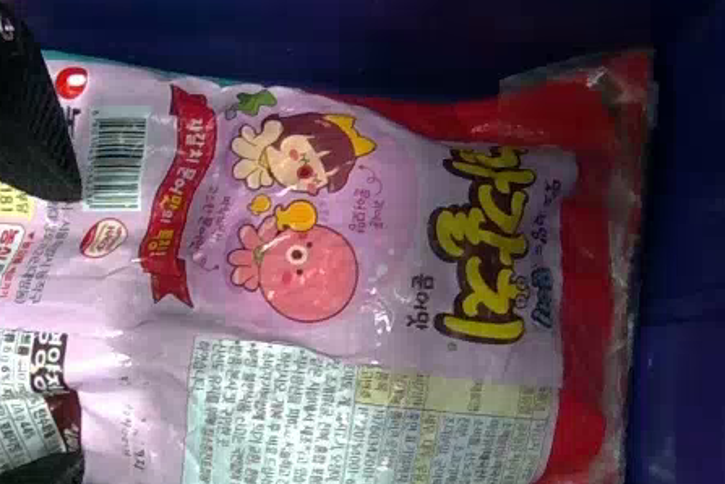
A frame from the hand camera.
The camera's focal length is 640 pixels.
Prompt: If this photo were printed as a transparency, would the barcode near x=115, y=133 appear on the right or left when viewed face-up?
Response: left

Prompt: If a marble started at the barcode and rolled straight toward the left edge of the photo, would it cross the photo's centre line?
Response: no

